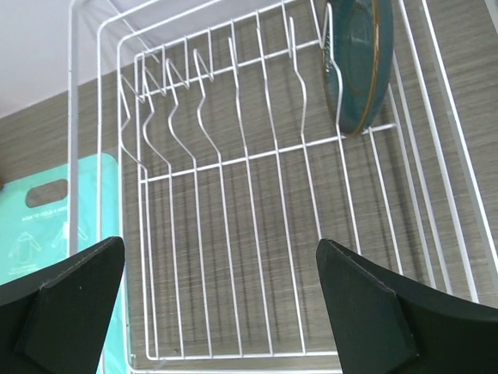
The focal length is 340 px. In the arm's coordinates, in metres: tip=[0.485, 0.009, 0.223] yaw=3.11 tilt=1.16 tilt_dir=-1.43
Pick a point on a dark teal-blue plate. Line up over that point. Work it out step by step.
Dark teal-blue plate: at (363, 21)
Going straight down, the gripper lands at: (297, 272)
Gap right in the image ≈ 0.078 m
Gap up in the image ≈ 0.189 m
Image right, in the arm's axes = (cos(yaw), sin(yaw)) = (cos(3.11), sin(3.11)) = (-1.000, 0.032)
Image up, in the arm's axes = (-sin(yaw), cos(yaw)) = (-0.032, -1.000)
Move = gap right × image right + gap up × image up = 0.078 × (-1.000, 0.032) + 0.189 × (-0.032, -1.000) = (-0.084, -0.187) m
Target = tip + move = (0.485, 0.009) + (-0.084, -0.187) = (0.401, -0.178) m
Distance to move = √((-0.084)² + (-0.187)²) = 0.205 m
Lined up before moving (within 0.02 m)? 0.205 ≥ 0.02, so no
